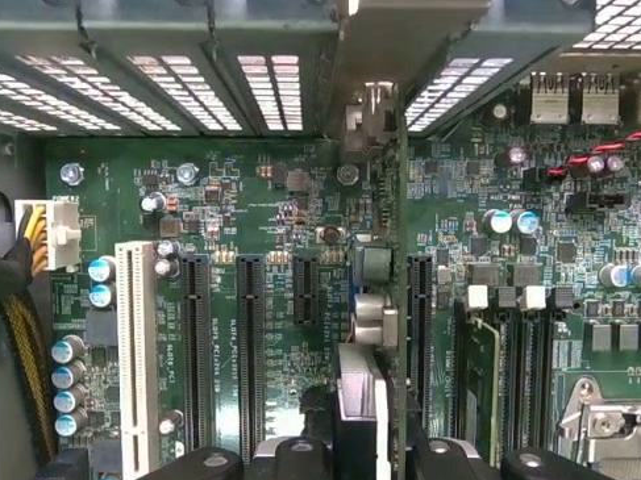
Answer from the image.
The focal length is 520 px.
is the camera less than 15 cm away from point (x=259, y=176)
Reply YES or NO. NO
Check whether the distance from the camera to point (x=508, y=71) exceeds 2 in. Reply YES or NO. YES
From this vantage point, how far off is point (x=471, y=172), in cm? 19.3 cm
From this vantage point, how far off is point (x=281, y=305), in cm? 19.4 cm
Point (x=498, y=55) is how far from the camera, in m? 0.097 m
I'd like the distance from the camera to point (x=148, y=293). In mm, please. 184 mm
